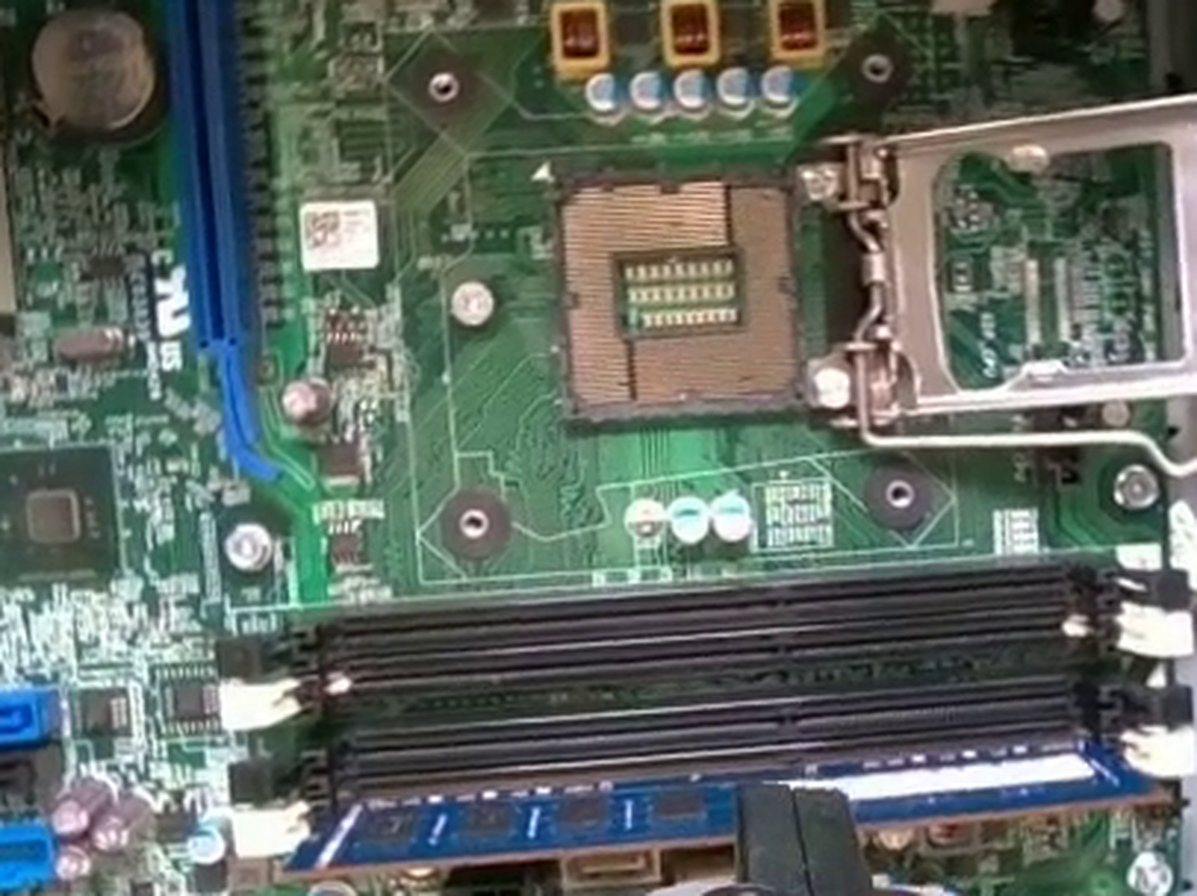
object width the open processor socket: 1.5 in
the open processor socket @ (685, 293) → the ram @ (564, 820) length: 3.6 in
